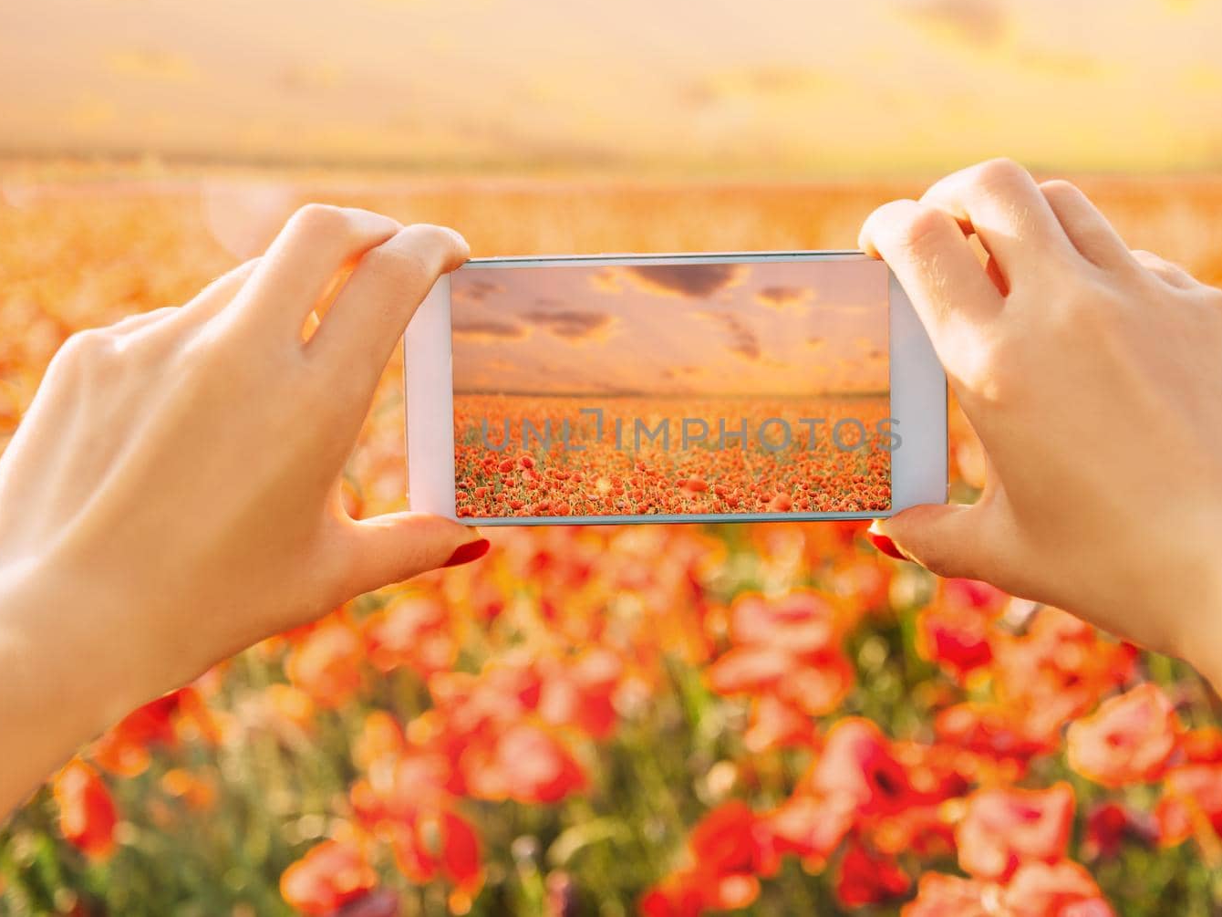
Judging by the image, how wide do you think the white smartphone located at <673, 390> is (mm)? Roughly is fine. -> About 67 millimetres, judging by the image.
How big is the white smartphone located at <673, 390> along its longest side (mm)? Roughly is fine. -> About 138 millimetres.
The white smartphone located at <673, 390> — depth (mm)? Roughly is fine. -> Estimated at 458 millimetres.
